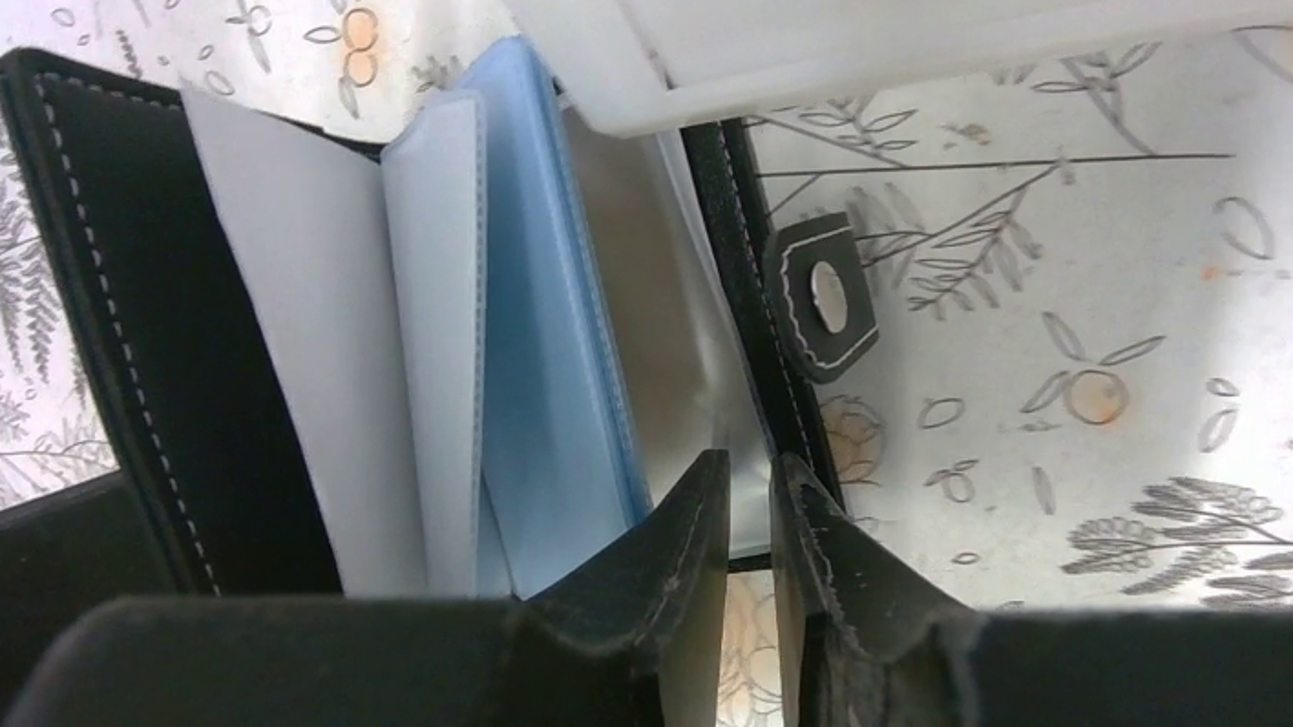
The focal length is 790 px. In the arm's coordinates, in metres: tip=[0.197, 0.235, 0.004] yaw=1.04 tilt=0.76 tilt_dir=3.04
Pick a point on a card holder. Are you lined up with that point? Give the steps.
Card holder: at (101, 331)
Where the gripper would land if lowered straight down: (752, 471)
Offset right in the picture ≈ -0.051 m
Offset up in the picture ≈ 0.035 m
Picture right, in the arm's axes = (cos(yaw), sin(yaw)) = (cos(1.04), sin(1.04)) = (0.506, 0.862)
Picture up, in the arm's axes = (-sin(yaw), cos(yaw)) = (-0.862, 0.506)
Move = offset right × picture right + offset up × picture up = -0.051 × (0.506, 0.862) + 0.035 × (-0.862, 0.506) = (-0.056, -0.026) m
Target = tip + move = (0.197, 0.235) + (-0.056, -0.026) = (0.141, 0.209) m
Distance to move = √((-0.056)² + (-0.026)²) = 0.062 m
Lined up (within 0.02 m)? 0.062 ≥ 0.02, so no
